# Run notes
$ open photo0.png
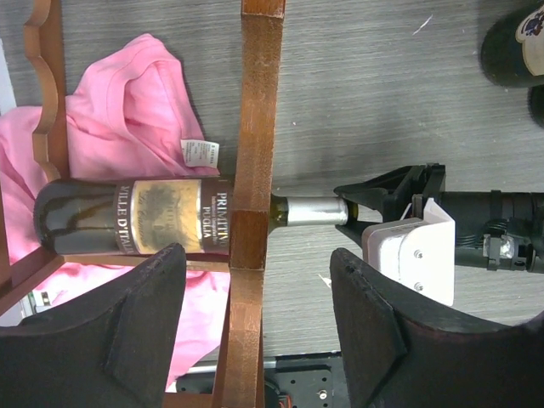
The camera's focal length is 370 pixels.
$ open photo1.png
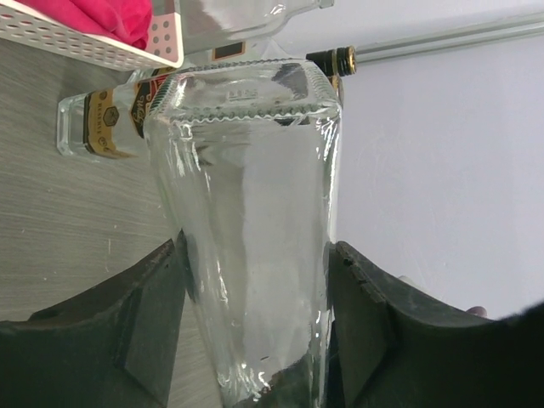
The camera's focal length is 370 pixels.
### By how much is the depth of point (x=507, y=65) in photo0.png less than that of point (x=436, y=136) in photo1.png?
37.5 cm

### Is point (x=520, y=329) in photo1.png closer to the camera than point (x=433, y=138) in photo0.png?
yep

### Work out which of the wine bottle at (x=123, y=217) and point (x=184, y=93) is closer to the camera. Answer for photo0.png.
the wine bottle at (x=123, y=217)

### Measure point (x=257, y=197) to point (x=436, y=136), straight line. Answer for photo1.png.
roughly 69.4 cm

